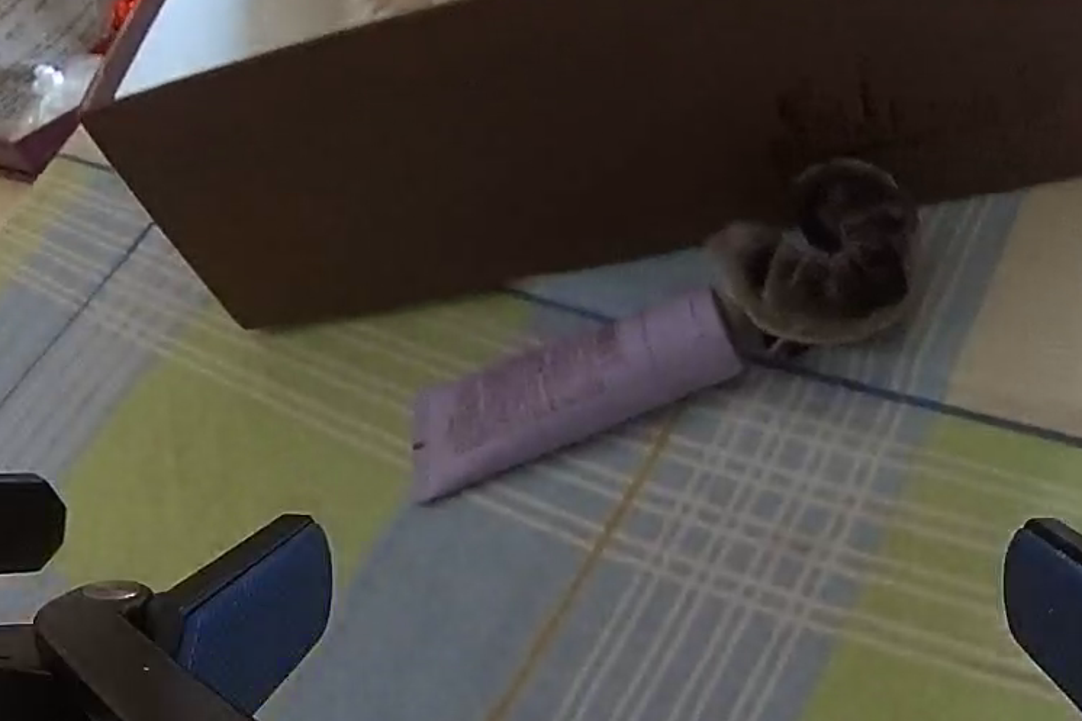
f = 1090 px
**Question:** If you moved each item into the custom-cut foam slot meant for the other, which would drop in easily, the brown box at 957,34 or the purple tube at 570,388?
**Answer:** The purple tube

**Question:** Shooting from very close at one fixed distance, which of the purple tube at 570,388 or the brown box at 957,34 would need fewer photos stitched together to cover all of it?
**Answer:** The purple tube

